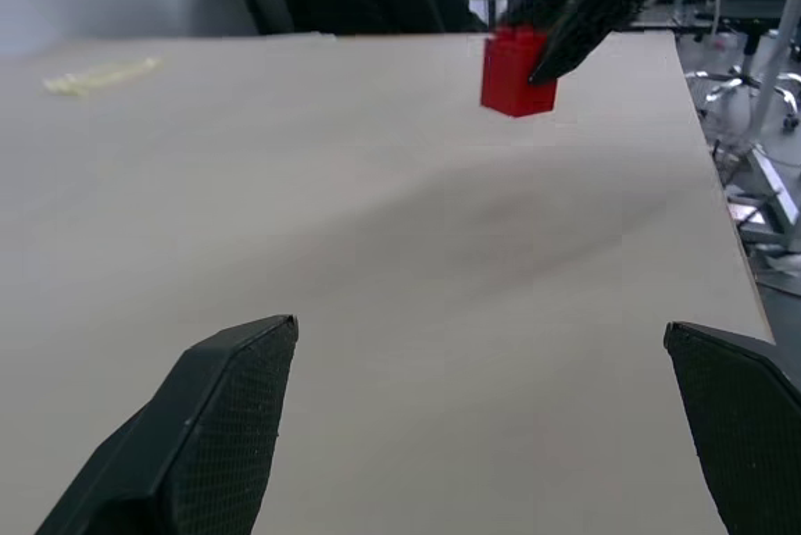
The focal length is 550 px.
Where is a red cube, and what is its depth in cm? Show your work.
Location: (518, 71)
Edge pixels: (517, 117), (522, 27)
Size in pixels = √((522 − 517)² + (117 − 27)²) = 90 px
Real size ≈ 5.1 cm
Depth = focal length × real size ÷ size in pixels = 550 × 5.1 ÷ 90 = 31.2 cm
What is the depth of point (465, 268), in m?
0.27
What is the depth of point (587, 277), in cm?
25.9
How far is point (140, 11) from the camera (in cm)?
85.1
